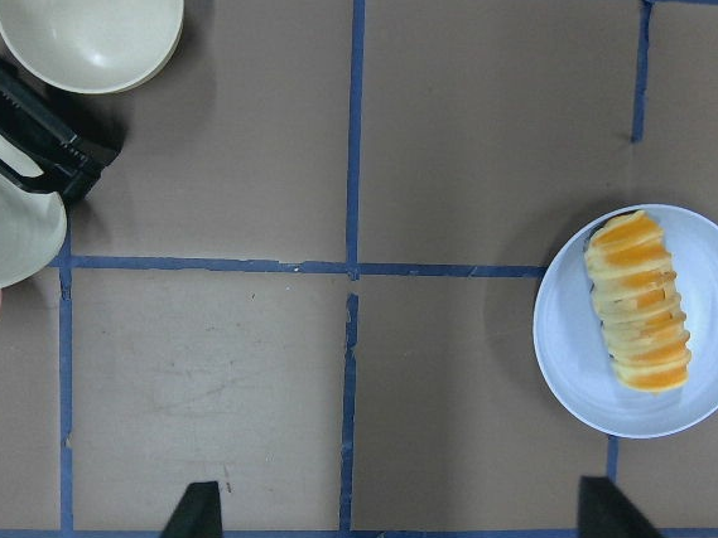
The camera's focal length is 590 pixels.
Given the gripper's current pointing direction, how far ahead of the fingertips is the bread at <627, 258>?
12.5 inches
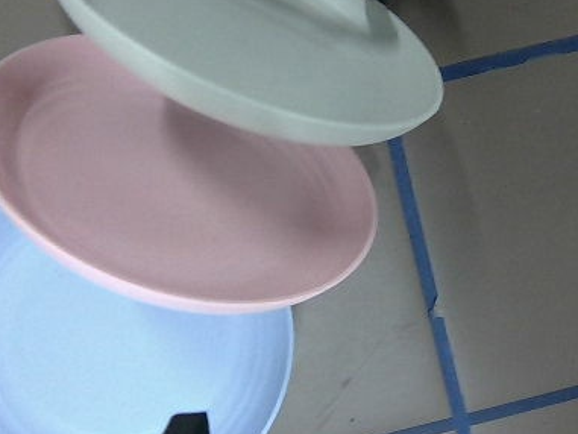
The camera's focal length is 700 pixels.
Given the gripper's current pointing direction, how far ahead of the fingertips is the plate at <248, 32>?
8.6 inches
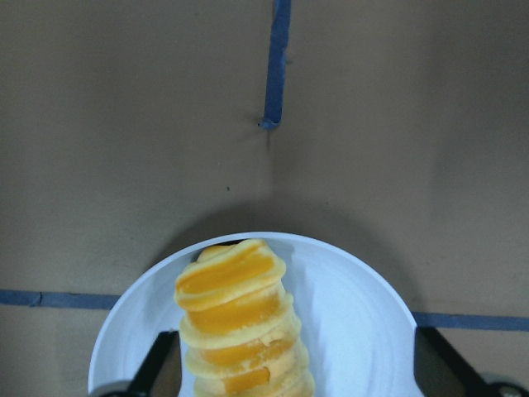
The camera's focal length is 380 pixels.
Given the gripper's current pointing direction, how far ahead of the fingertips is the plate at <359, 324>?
3.1 inches
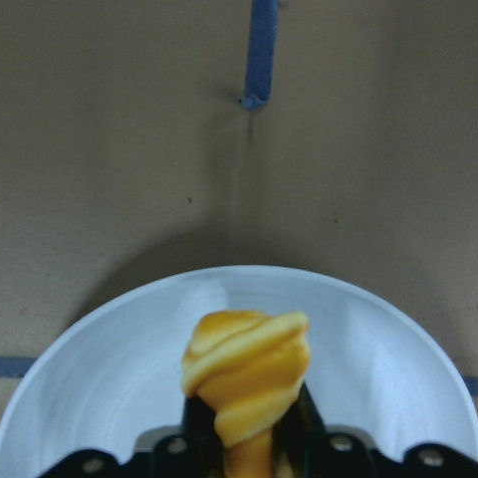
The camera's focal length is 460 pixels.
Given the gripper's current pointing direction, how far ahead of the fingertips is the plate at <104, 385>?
1.4 inches
